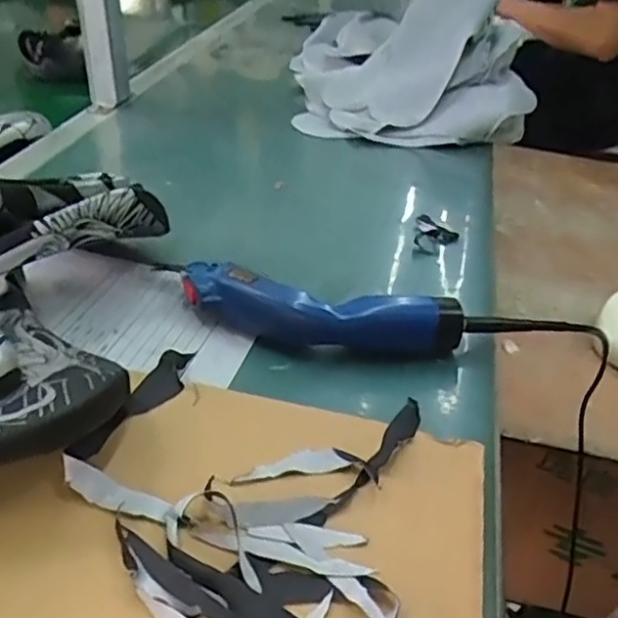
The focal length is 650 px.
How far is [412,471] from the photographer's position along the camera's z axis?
1.305ft

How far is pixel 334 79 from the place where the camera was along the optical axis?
1.092m

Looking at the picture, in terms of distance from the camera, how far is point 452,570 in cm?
34.7

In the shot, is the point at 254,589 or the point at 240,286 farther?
the point at 240,286

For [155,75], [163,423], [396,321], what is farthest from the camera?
[155,75]

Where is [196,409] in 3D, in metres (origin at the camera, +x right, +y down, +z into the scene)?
(-0.074, 0.066, 0.428)

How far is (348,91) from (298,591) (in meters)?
0.923

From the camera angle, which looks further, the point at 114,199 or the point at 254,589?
the point at 114,199

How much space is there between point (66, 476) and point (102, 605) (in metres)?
0.077

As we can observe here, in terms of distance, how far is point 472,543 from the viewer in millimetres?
364

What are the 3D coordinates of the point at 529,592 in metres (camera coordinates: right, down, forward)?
(0.359, 0.461, 1.062)

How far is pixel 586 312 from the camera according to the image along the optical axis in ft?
3.090

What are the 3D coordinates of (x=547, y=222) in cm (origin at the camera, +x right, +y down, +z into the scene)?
(42.9, -15.6, 117.4)

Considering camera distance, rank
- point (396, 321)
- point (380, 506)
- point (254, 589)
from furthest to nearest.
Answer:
point (396, 321), point (380, 506), point (254, 589)

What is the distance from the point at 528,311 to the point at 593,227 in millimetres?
308

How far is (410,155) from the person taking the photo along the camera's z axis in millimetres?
886

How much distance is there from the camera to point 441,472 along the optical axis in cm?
40.2

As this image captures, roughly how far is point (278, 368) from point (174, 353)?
0.255 feet

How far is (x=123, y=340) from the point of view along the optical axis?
502mm

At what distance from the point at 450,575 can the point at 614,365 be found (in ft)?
1.827

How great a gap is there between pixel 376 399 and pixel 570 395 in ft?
1.128

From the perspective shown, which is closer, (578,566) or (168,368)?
(168,368)

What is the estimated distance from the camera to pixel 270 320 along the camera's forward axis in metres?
0.497
